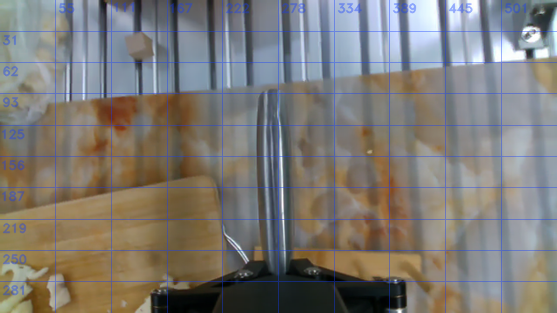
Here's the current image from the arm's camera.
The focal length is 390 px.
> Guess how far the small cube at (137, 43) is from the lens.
0.408 meters.
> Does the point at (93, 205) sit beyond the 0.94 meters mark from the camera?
Nope.
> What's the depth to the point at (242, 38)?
0.419 meters.
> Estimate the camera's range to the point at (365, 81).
0.402 meters.
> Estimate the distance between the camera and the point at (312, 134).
0.403 meters.
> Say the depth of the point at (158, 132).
0.418 meters.
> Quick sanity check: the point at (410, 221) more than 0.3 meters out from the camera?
Yep.
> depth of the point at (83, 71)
0.433 meters.
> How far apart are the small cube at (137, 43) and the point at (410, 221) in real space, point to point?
0.330 meters.
